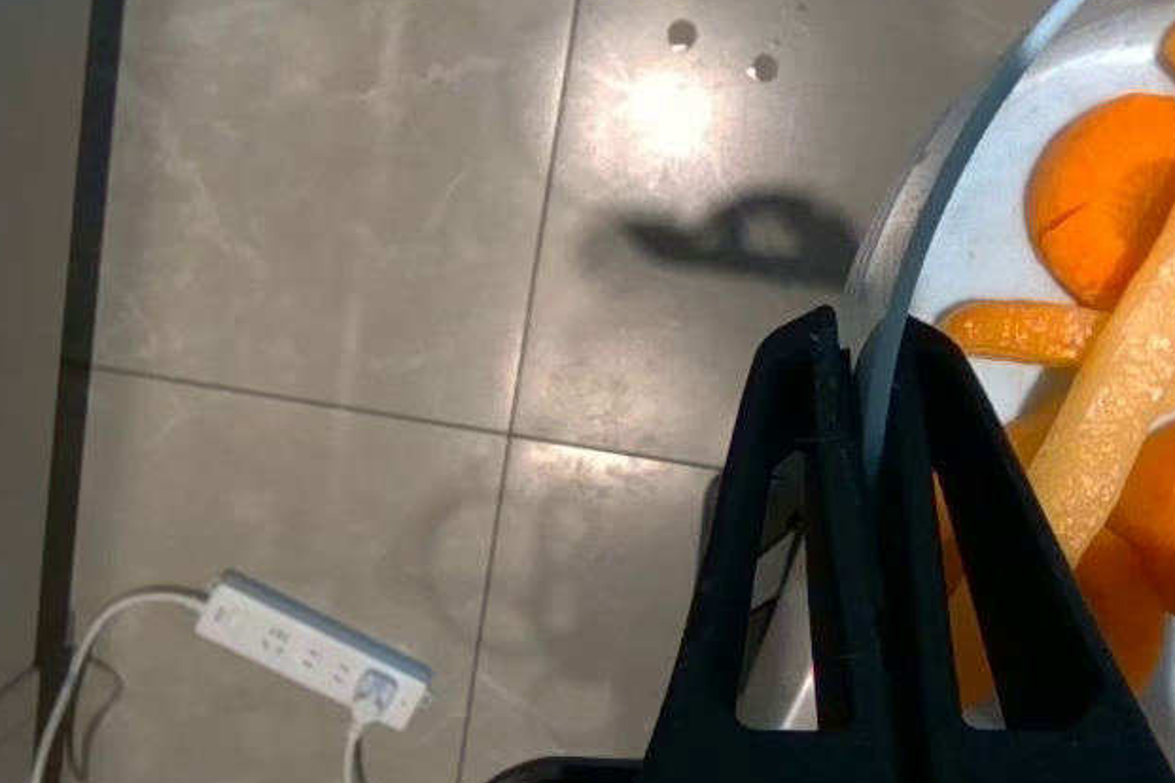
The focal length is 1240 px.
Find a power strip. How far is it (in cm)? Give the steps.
Position in the image: (258, 623)
Opposite edges: (208, 598), (422, 703)
Apparent size = sqrt((422 - 208)^2 + (703 - 598)^2) = 238 px
Physical size ≈ 21.0 cm
Depth = focal length * physical size / apparent size = 1240 * 21.0 / 238 = 109.4 cm
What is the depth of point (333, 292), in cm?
107.0
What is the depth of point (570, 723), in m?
1.169
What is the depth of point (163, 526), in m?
1.102
